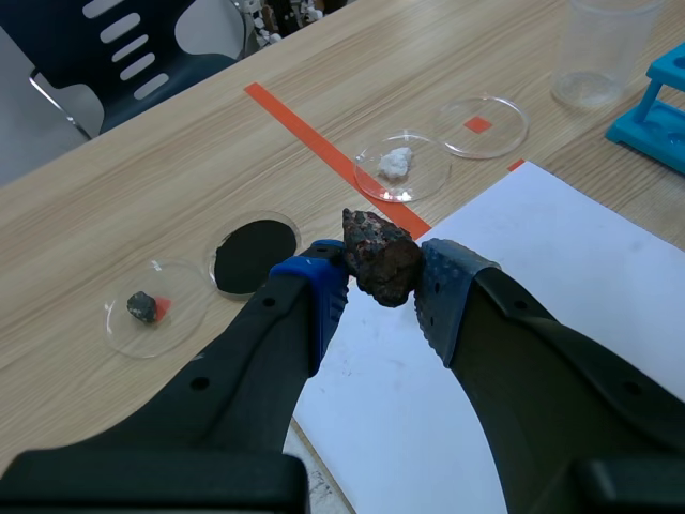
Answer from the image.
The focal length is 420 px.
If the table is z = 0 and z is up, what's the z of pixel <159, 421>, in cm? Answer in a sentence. It's 22 centimetres up.
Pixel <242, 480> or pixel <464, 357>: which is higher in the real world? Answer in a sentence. It's pixel <242, 480>.
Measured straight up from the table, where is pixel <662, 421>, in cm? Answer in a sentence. It's 21 centimetres up.
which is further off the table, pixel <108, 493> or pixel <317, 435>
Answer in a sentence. Pixel <108, 493> is higher.
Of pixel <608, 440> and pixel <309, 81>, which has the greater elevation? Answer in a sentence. Pixel <608, 440> is higher.
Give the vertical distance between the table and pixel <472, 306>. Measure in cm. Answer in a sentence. Its height is 18 centimetres.
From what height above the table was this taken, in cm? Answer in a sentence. It's 29 centimetres up.
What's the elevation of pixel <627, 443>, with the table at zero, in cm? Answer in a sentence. It's 21 centimetres up.
